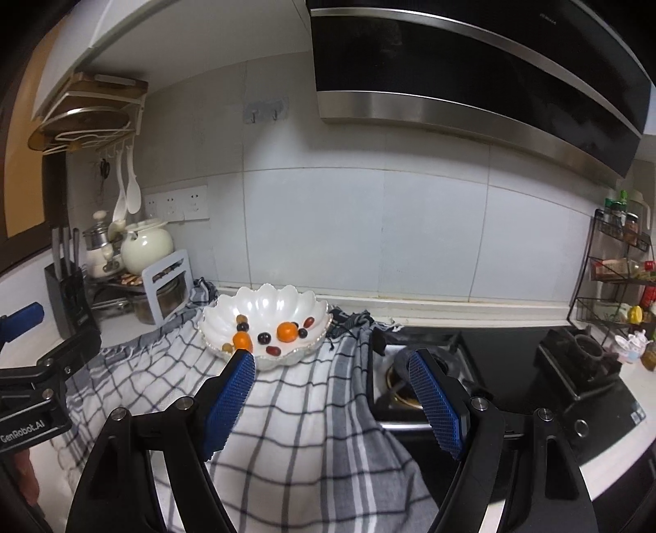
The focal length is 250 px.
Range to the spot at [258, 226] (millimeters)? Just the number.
593

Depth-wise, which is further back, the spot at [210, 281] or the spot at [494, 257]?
spot at [210, 281]

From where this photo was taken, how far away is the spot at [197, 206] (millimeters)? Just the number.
581

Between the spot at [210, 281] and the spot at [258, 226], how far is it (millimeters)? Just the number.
232

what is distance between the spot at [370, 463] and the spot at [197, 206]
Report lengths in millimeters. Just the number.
674

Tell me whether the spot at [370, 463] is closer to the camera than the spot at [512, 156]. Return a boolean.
True

